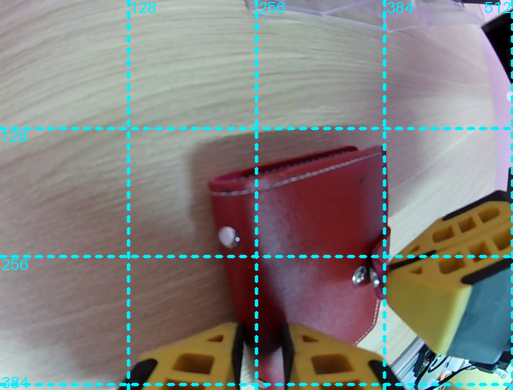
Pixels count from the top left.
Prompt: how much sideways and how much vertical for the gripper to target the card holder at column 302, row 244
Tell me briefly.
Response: Go 12 millimetres right and 32 millimetres up.

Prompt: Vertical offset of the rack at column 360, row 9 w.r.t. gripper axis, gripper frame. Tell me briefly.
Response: Roughly 125 millimetres up.

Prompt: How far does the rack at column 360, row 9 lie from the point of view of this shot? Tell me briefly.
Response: It's roughly 106 millimetres from the lens.

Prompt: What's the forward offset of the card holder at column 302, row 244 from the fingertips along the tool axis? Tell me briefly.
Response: 12 millimetres in the pointing direction.

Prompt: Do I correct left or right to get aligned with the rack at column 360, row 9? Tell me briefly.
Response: Right!

